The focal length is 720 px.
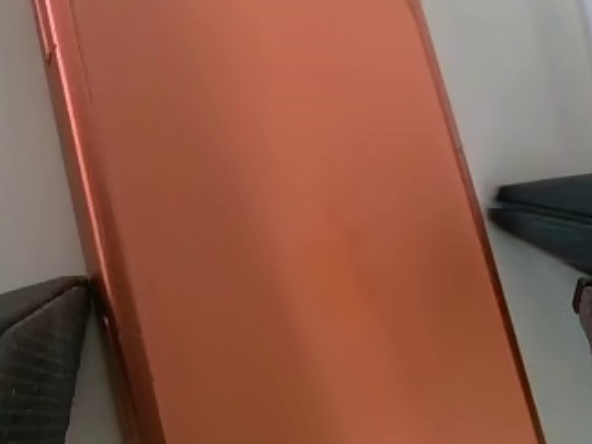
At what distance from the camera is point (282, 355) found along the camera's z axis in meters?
0.10

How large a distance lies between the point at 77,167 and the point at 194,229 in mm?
18

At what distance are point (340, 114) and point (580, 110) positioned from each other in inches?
3.69

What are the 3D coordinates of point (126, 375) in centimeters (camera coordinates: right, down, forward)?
(-2.1, 2.0, 9.1)

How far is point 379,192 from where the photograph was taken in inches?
4.77

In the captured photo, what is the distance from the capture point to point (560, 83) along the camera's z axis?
0.610 feet

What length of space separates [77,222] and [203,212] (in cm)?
1.7

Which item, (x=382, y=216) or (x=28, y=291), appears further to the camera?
(x=382, y=216)

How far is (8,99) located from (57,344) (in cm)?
3.9

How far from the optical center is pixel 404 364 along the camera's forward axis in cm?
11.5

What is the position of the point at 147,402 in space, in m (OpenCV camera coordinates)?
(-0.019, 0.023, 0.090)

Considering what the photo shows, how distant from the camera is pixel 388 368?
0.372ft

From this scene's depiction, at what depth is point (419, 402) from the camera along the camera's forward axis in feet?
0.38

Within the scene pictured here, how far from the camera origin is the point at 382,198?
0.12m

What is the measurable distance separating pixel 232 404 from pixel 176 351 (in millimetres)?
11

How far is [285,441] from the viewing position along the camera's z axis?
99 mm

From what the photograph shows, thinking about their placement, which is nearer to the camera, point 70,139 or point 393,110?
point 70,139

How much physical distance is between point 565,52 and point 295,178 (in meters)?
0.11

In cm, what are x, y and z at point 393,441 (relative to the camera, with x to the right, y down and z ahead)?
(1.5, 3.4, 11.0)

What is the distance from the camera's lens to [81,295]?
93 mm
